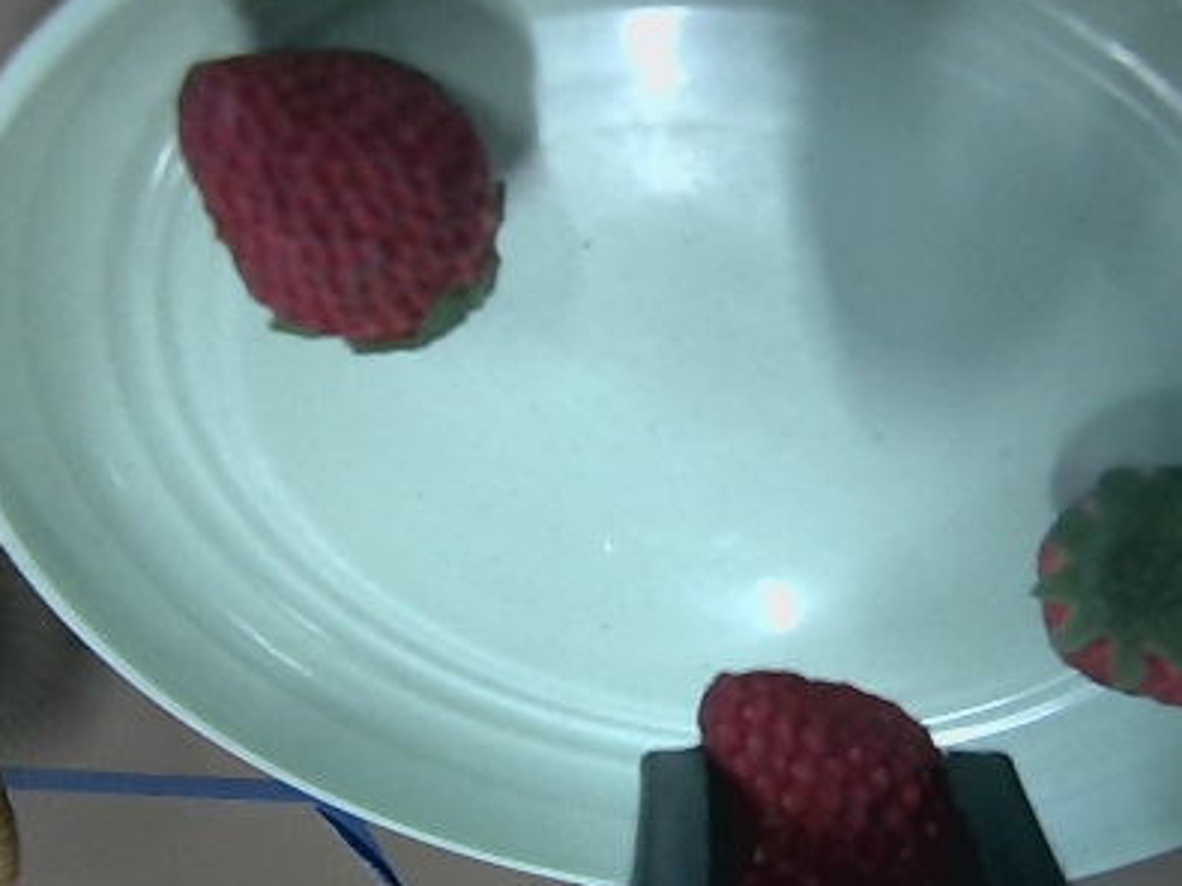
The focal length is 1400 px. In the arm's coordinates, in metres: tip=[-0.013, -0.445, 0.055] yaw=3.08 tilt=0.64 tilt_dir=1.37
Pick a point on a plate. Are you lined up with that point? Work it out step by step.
Plate: at (932, 202)
Spot straight below the gripper: (833, 821)
Gap right in the image ≈ 0.006 m
Gap up in the image ≈ 0.045 m
Image right, in the arm's axes = (cos(yaw), sin(yaw)) = (cos(3.08), sin(3.08)) = (-0.998, 0.062)
Image up, in the arm's axes = (-sin(yaw), cos(yaw)) = (-0.062, -0.998)
Move = gap right × image right + gap up × image up = 0.006 × (-0.998, 0.062) + 0.045 × (-0.062, -0.998) = (-0.009, -0.045) m
New position = tip + move = (-0.013, -0.445) + (-0.009, -0.045) = (-0.022, -0.490) m
Distance to move = √((-0.009)² + (-0.045)²) = 0.046 m
Lined up (within 0.02 m)? 0.046 ≥ 0.02, so no
